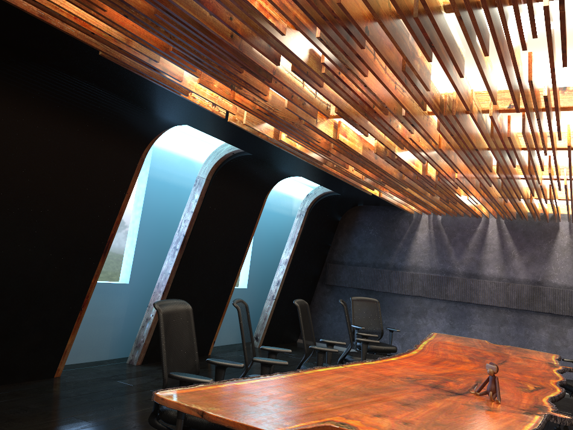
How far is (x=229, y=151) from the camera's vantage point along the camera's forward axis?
750 cm

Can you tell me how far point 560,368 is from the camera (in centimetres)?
608

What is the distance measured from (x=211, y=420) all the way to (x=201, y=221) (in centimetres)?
521

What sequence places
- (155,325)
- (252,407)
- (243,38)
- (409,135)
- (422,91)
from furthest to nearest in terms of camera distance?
(155,325) → (409,135) → (422,91) → (243,38) → (252,407)

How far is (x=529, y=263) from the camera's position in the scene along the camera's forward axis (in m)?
10.0

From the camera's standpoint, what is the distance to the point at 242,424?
266 centimetres

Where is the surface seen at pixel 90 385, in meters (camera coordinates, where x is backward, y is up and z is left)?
(-6.37, -1.91, 2.23)

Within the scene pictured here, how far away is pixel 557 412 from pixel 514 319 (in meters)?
6.80

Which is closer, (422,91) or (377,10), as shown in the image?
(377,10)

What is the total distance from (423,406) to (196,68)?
277 centimetres

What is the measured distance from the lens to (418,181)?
7.32 metres

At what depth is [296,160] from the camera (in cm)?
745

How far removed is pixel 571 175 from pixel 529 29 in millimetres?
2564

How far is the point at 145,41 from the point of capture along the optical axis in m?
3.44

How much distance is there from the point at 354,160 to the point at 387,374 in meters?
2.80

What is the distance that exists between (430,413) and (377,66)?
2.21 metres

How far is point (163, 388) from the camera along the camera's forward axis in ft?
11.9

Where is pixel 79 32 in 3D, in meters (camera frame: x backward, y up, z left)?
(-3.52, 1.25, 1.43)

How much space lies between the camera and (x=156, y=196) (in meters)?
8.46

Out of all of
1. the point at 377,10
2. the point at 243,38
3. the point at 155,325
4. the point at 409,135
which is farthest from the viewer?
the point at 155,325

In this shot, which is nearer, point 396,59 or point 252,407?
point 252,407

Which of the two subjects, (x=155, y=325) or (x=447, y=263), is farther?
(x=447, y=263)

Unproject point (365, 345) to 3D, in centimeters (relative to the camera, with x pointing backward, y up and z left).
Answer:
(-675, -158, -96)
